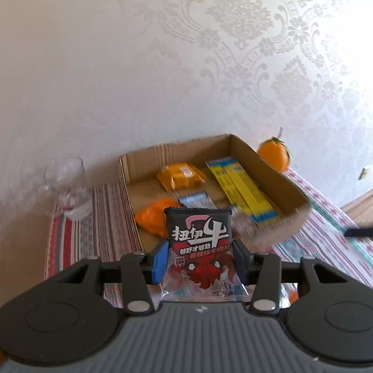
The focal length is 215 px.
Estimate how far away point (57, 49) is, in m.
0.233
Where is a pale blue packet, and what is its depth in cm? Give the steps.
Location: (195, 199)
Edges: (178, 199), (211, 200)
Apparent size = √((211 - 178)² + (200 - 199)²) = 33 px
Real size ≈ 5.6 cm
Depth = focal length · real size / apparent size = 215 · 5.6 / 33 = 36.5 cm
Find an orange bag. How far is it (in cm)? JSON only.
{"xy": [152, 219], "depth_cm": 32.1}
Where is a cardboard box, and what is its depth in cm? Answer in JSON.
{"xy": [266, 169], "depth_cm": 38.0}
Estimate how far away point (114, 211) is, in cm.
37.1
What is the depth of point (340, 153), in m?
0.765
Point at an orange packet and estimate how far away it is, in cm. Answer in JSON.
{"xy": [181, 175], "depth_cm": 39.0}
